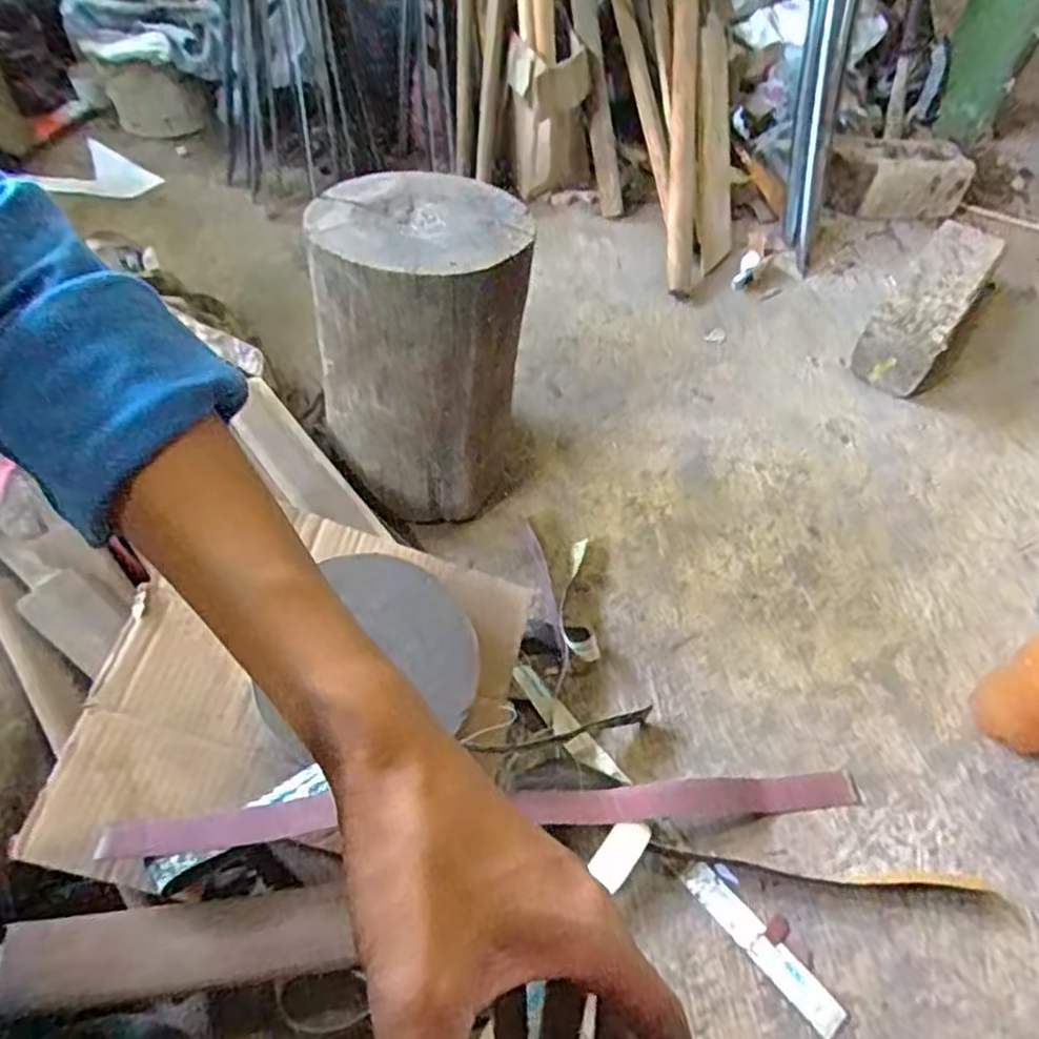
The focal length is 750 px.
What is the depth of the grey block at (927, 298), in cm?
106.6
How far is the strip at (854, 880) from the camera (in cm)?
64.0
